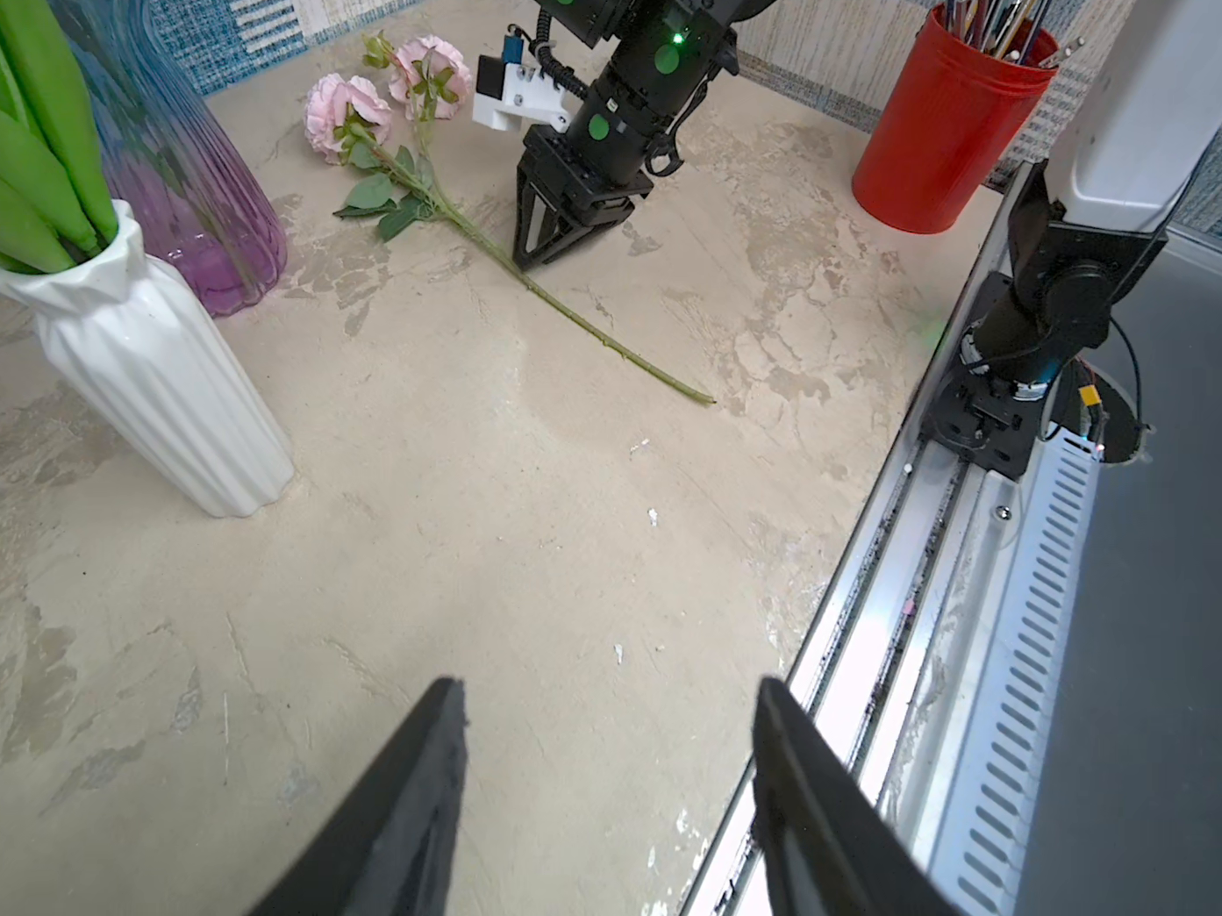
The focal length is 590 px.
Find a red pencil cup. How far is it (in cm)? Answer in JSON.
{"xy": [960, 103], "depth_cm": 47.7}
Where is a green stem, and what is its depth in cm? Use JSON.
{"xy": [416, 183], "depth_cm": 52.1}
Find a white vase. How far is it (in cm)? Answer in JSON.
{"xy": [129, 337], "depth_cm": 24.3}
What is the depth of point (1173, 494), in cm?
42.0
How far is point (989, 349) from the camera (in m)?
0.442
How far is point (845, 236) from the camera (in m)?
0.557
